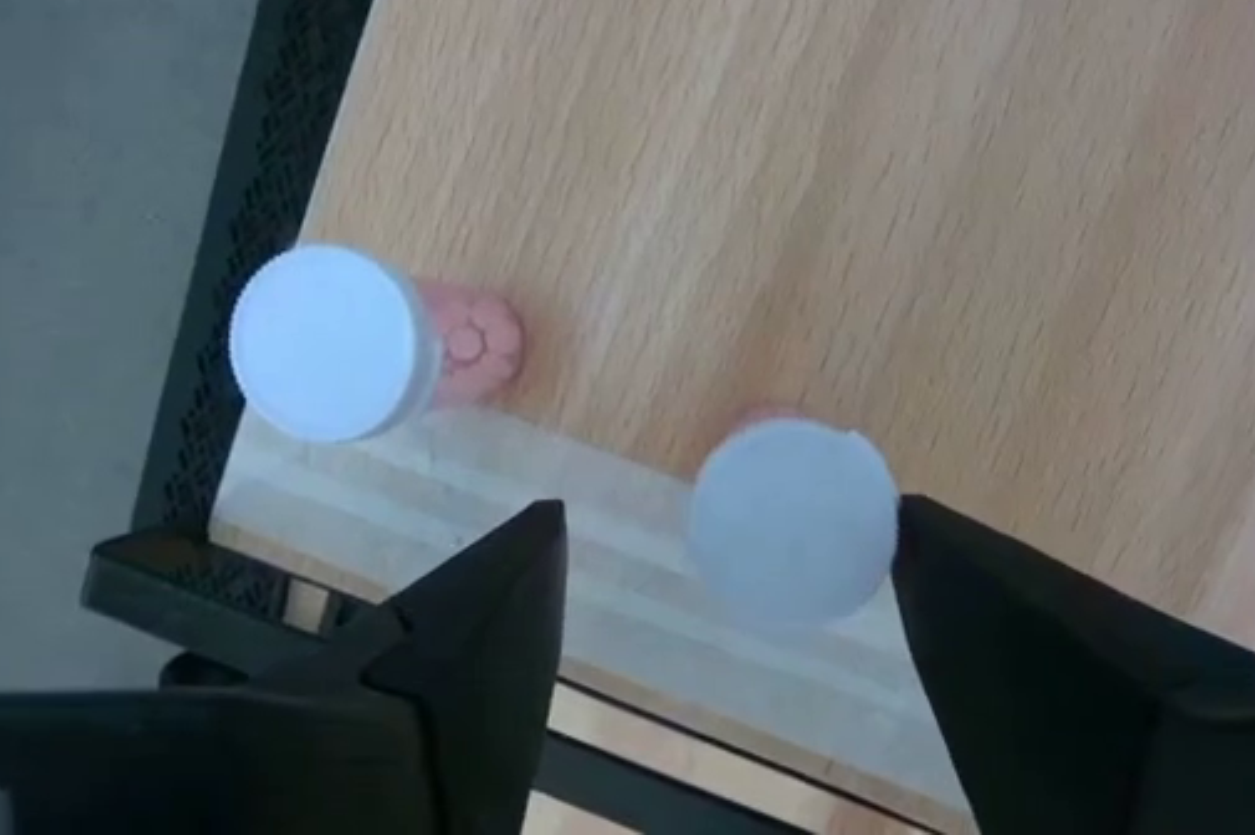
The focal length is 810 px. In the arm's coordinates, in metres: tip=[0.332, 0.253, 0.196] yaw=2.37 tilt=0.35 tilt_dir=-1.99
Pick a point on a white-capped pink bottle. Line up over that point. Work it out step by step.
White-capped pink bottle: pixel (794, 518)
Going straight down, the gripper lands at: (728, 535)
Offset right in the image ~ 0.008 m
Offset up in the image ~ 0.003 m
Image right, in the arm's axes = (cos(yaw), sin(yaw)) = (cos(2.37), sin(2.37)) = (-0.717, 0.697)
Image up, in the arm's axes = (-sin(yaw), cos(yaw)) = (-0.697, -0.717)
Move = offset right * image right + offset up * image up = 0.008 * (-0.717, 0.697) + 0.003 * (-0.697, -0.717) = (-0.008, 0.003) m
Goal = tip + move = (0.332, 0.253) + (-0.008, 0.003) = (0.324, 0.256) m
Length of the move = sqrt((-0.008)**2 + 0.003**2) = 0.009 m
Lined up to begin with (within 0.02 m)? 0.009 < 0.02, so yes
